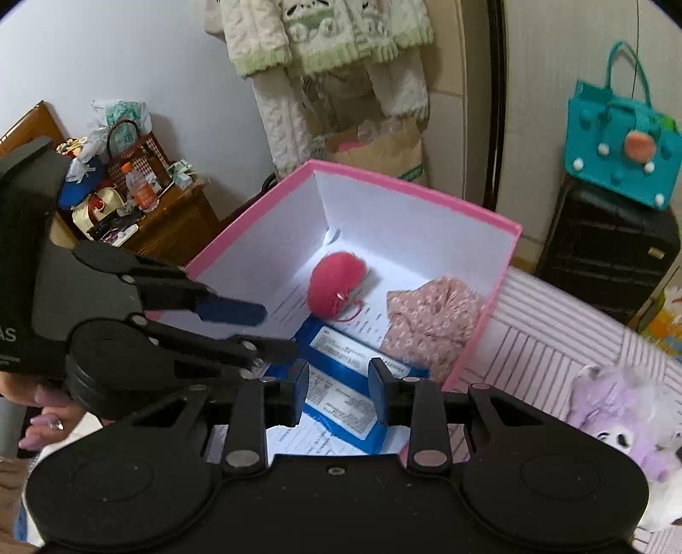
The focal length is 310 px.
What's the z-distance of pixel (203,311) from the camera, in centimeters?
~19.6 cm
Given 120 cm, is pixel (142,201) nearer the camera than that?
yes
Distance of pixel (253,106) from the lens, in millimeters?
~1191 mm
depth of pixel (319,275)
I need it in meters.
~0.287 m
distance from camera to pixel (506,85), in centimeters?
~62.8 cm
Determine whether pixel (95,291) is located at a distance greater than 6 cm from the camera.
yes
